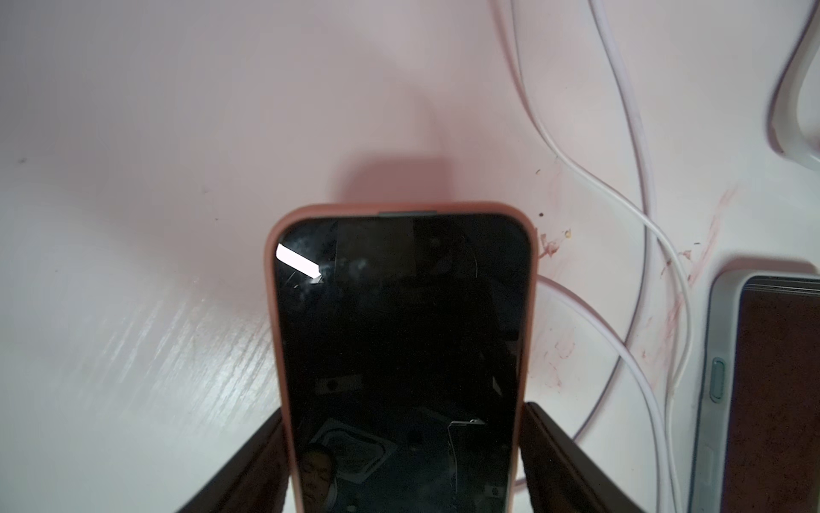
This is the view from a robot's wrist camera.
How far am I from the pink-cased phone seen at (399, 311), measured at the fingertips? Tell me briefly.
The pink-cased phone seen at (399, 311) lies roughly 0.041 metres from the fingertips.
